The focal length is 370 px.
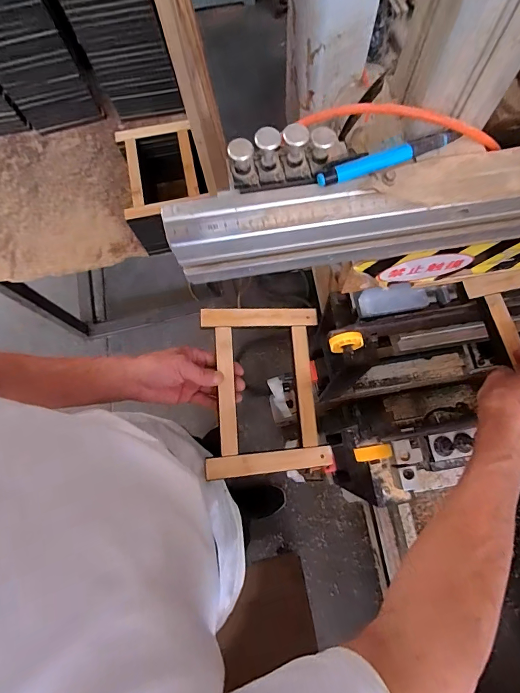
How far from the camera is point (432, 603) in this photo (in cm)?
29.0

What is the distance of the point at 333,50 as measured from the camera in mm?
730

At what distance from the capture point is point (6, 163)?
110.4cm

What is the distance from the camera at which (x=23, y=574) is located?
0.19 m

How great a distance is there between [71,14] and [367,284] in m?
1.01

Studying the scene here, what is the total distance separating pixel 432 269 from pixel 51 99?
119.2 cm

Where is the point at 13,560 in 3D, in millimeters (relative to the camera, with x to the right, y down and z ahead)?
(-118, 103, 188)

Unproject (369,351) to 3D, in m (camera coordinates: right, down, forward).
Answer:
(0.177, 0.007, 0.578)

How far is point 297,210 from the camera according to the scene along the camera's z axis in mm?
290

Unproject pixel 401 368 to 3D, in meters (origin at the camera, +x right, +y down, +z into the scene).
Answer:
(0.382, 0.058, 0.971)

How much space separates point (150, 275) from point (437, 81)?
1494mm

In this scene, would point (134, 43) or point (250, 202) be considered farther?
point (134, 43)

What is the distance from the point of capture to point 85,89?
104.0 cm

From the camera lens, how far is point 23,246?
3.251 feet

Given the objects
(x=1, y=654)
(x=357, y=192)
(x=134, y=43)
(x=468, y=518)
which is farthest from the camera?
(x=134, y=43)

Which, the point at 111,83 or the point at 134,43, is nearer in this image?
the point at 134,43

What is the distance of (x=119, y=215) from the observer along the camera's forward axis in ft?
3.25

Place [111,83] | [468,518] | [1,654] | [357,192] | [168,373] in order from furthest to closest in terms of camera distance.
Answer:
[111,83] > [168,373] > [468,518] > [357,192] > [1,654]

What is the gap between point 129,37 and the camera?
91.2cm

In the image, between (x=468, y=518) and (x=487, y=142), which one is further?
(x=468, y=518)

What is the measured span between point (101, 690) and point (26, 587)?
0.06 m

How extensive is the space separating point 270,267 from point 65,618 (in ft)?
0.92

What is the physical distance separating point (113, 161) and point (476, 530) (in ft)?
4.05
